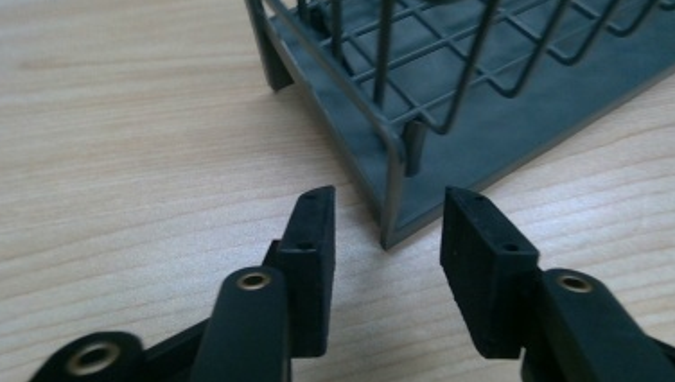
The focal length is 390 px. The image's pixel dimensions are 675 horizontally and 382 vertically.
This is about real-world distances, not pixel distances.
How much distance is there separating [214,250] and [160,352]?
0.270 ft

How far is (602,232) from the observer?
0.475ft

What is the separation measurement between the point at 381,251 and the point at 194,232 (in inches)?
2.76

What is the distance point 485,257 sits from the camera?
0.07 meters

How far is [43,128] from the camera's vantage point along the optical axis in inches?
6.79

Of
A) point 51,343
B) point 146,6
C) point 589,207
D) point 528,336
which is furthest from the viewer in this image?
point 146,6

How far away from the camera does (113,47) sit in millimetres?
197

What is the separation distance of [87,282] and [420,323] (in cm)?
11.7

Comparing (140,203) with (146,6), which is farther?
(146,6)

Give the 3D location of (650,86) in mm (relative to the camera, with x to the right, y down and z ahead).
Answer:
(150, -50, 180)

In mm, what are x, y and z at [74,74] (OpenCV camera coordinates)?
(-125, -55, 188)

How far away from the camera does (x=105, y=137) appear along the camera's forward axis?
170 mm

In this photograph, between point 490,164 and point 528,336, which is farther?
point 490,164

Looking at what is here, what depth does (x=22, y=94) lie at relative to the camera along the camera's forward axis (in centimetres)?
18.2

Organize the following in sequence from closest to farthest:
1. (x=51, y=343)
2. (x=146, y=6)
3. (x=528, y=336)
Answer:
(x=528, y=336) < (x=51, y=343) < (x=146, y=6)

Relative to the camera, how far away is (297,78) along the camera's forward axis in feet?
0.51

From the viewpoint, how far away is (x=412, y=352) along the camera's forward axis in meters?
0.12

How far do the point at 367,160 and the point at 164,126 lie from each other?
0.10 m

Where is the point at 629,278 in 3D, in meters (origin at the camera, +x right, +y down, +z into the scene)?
(0.106, 0.032, 0.136)

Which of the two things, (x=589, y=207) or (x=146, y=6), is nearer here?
(x=589, y=207)

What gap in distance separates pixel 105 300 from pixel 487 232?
5.02 inches

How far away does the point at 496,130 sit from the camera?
0.15m

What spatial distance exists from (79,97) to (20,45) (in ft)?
0.17
